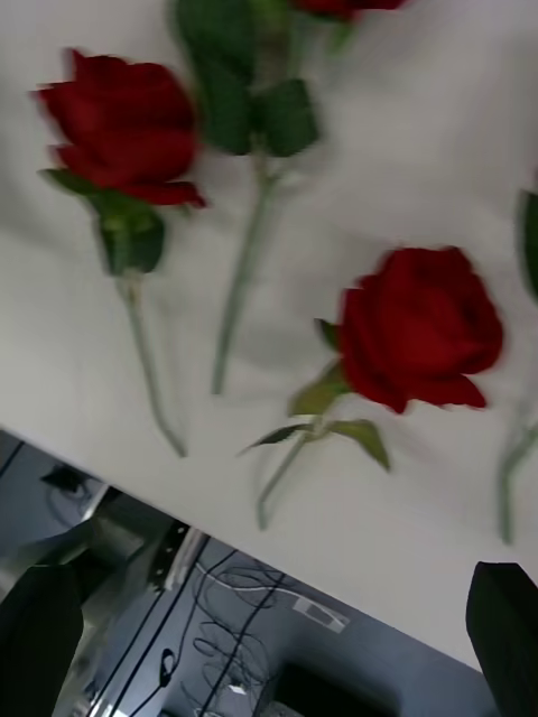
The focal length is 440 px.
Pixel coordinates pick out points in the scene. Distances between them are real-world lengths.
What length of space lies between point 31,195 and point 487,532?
1.373 ft

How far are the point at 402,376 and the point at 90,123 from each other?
192 mm

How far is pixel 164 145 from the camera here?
8.27 inches

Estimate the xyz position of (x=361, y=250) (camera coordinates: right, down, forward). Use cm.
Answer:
(5.6, -6.3, 25.1)

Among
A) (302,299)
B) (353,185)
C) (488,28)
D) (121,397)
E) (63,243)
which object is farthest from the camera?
(121,397)

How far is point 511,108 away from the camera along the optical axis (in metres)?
0.193

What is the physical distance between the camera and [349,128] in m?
0.223

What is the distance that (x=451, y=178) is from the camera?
216 mm

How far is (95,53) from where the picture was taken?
255mm

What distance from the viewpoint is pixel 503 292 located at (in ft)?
0.762

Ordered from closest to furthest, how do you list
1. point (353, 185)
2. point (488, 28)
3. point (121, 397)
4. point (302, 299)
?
point (488, 28) < point (353, 185) < point (302, 299) < point (121, 397)

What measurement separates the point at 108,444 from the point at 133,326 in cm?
16.1

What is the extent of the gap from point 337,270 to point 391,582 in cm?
28.6

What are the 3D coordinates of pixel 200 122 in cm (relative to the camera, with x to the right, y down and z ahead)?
(-3.3, -12.5, 23.0)

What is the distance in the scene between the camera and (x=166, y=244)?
30.2 cm

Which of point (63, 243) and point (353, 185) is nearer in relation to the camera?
point (353, 185)

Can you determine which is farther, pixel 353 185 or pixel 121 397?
pixel 121 397

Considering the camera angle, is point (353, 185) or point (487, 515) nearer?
point (353, 185)

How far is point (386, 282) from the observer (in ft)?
0.687

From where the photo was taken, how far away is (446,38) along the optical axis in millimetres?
191

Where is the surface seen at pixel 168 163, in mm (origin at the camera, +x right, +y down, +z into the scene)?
(-48, -100, 221)

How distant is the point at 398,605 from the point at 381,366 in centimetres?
29.4

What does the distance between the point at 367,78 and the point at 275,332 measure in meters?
0.154
